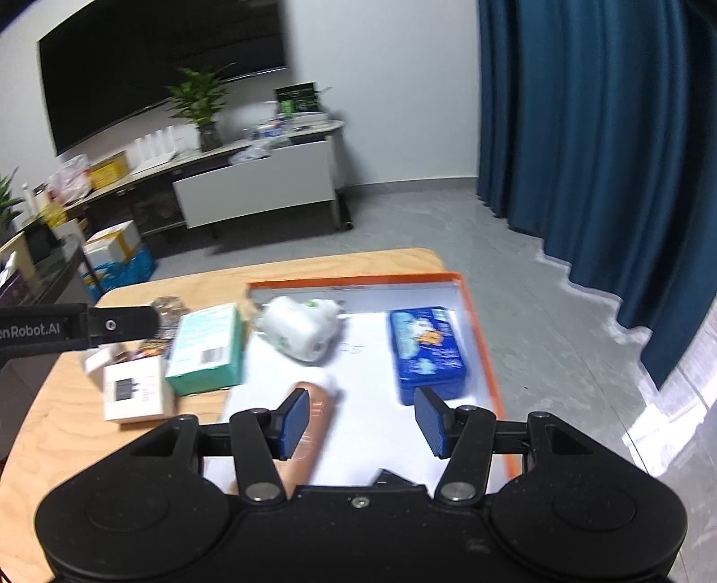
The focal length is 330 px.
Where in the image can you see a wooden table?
[58,404]

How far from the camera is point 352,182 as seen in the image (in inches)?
63.72

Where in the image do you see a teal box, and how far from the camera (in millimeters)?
(206, 350), 299 millimeters

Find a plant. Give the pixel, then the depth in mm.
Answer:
(199, 97), 1028 mm

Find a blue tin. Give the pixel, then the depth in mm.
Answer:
(426, 350), 271 mm

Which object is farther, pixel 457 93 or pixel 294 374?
pixel 457 93

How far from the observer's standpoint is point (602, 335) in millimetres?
785

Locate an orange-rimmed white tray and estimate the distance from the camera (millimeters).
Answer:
(373, 433), 251 millimeters

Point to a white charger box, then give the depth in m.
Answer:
[135,395], 0.256 m

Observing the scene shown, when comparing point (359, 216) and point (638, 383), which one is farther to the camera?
point (359, 216)

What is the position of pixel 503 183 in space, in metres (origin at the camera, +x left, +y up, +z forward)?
(-0.624, 0.576, 1.287)

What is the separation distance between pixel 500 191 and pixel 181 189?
4.324ft

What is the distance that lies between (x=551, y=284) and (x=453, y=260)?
36.0 cm

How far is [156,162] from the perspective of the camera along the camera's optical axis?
1.239 meters

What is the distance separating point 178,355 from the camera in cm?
29.7

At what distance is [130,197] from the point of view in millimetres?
1155

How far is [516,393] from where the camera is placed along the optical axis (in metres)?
0.700

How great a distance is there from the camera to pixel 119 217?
1194 millimetres

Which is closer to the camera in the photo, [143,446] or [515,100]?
[143,446]

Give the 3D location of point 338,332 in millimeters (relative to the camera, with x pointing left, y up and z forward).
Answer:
(23, -18, 342)

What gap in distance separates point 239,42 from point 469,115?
114.2 cm

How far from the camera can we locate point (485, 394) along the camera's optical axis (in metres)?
0.232

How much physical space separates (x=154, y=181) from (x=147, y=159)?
298 millimetres
